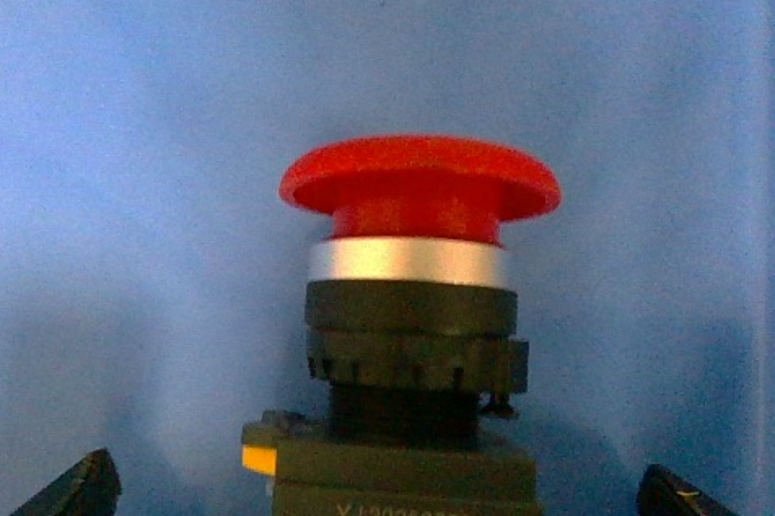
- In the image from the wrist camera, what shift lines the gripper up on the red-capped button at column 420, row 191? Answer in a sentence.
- To point right at the red-capped button at column 420, row 191, I need to shift 0.2in to the right and 1.7in up.
